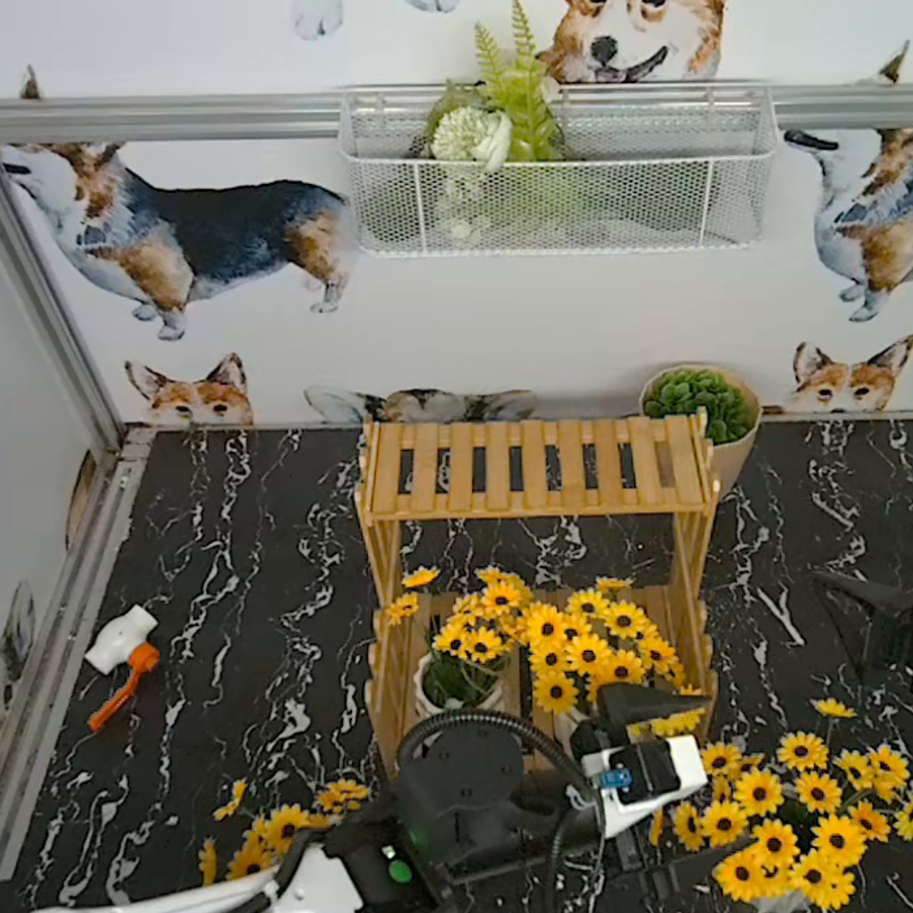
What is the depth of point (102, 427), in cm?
123.6
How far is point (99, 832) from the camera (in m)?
0.910
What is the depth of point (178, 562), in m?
1.113
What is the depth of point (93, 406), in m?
1.208
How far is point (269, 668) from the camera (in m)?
1.021
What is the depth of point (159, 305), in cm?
113.7
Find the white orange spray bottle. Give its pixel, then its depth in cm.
(127, 644), 100.6 cm
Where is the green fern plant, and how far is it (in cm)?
(502, 115), 83.3 cm
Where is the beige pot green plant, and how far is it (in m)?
(729, 406), 1.110 m
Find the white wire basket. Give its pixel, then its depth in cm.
(694, 175), 87.0 cm
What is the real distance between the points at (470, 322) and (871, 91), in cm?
50.4
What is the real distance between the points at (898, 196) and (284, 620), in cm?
80.7
